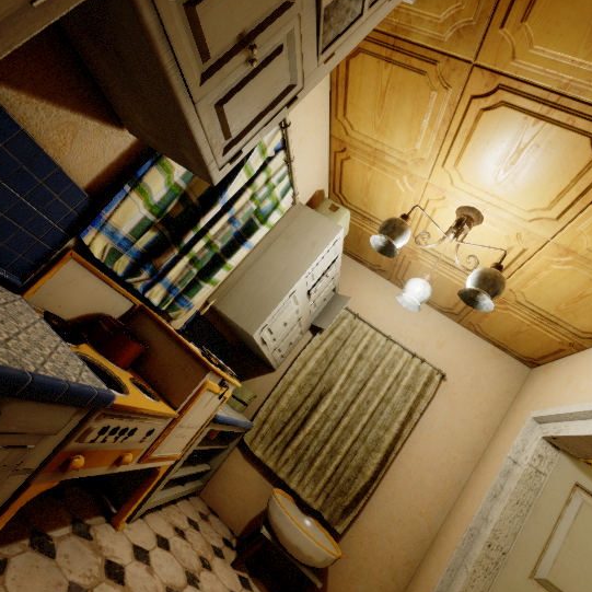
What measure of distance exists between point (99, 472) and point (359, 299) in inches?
119

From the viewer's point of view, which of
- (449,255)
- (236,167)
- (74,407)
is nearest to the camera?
(74,407)

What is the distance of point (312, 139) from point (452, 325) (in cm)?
243

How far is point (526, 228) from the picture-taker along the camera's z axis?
227 centimetres

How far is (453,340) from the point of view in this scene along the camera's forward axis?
3.71 m

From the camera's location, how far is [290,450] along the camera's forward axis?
328 cm

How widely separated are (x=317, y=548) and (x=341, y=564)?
72 centimetres

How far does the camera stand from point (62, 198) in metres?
1.27

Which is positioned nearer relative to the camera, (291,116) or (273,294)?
(291,116)

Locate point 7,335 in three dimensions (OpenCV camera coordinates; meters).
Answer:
(-0.76, 0.10, 0.88)

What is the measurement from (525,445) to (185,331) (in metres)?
2.60

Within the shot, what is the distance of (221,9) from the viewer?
832mm

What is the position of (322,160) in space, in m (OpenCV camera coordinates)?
(0.21, -1.12, 2.88)

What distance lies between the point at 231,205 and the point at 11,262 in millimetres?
1144

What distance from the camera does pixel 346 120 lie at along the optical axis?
2505 mm

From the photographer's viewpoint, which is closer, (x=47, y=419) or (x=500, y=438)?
(x=47, y=419)

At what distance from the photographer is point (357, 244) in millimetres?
3821

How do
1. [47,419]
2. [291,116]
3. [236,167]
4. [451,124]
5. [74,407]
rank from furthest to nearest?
[291,116] > [451,124] > [236,167] > [74,407] > [47,419]

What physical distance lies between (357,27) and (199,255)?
4.57 feet

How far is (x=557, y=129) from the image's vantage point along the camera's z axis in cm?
171

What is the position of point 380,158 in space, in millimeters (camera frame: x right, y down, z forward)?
(615, -1019, 2586)

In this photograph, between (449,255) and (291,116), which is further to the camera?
(449,255)

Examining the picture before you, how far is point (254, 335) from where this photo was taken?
2.51 metres
